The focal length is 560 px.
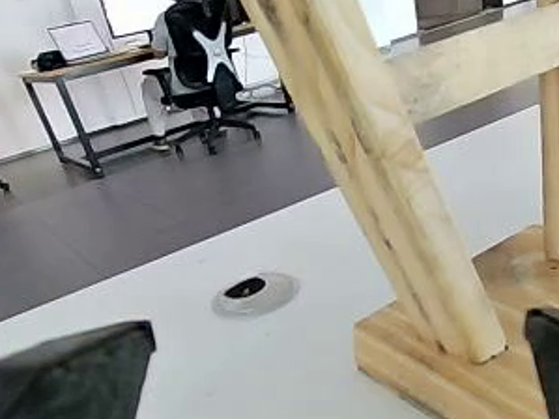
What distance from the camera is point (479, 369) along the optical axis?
0.21 meters

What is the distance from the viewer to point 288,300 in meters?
0.34

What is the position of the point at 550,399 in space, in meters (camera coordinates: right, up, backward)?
(0.043, -0.030, -0.084)

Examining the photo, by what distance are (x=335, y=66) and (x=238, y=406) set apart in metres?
0.16

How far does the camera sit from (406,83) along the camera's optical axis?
206 mm

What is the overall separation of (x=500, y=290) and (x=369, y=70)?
14.2cm

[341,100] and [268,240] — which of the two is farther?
[268,240]

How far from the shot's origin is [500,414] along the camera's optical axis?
0.19 meters

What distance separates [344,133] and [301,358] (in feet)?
0.43

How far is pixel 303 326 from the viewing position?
0.31 meters

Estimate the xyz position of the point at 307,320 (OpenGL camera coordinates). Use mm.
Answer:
(16, -63, -313)

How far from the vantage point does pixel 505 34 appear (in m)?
0.23

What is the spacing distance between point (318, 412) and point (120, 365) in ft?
0.55

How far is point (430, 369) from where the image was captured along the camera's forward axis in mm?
218

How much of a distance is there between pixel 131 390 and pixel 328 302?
0.25 metres

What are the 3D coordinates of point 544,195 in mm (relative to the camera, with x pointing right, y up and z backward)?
(134, 7, -285)

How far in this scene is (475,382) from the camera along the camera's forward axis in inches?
8.02

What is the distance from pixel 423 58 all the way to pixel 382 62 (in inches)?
1.11

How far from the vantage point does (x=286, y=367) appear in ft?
0.90
